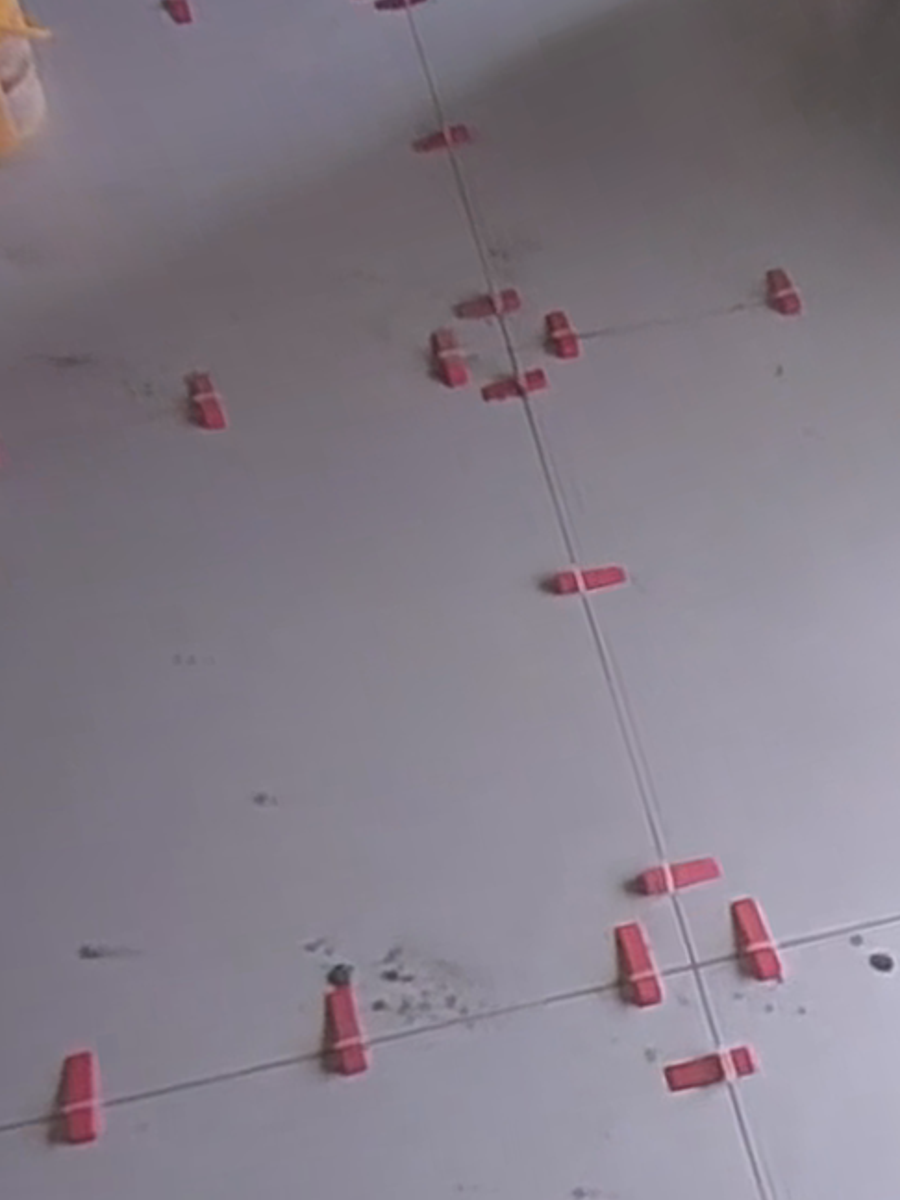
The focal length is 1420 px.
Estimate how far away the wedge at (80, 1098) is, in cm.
123.8
